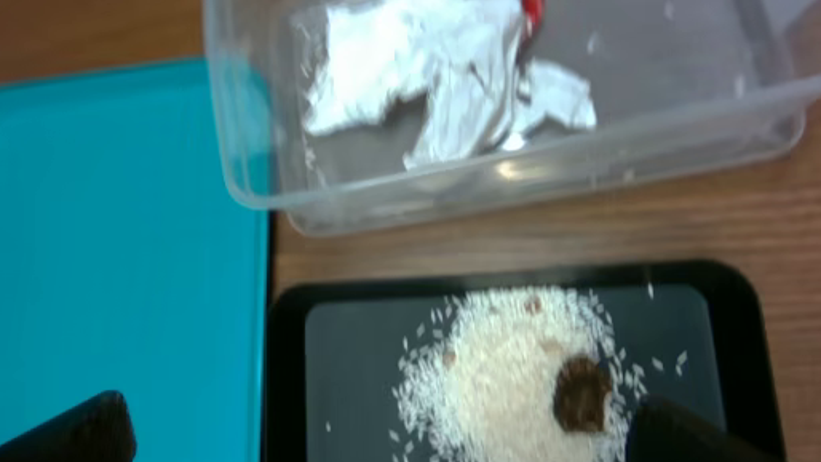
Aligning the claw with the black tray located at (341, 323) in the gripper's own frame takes 26 mm left and 131 mm down.
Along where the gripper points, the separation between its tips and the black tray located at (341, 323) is 221 mm.
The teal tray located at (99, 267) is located 380 mm from the end effector's fingertips.
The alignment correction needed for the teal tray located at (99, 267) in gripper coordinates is 220 mm left and 124 mm down.
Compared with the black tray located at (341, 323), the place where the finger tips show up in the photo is lower.
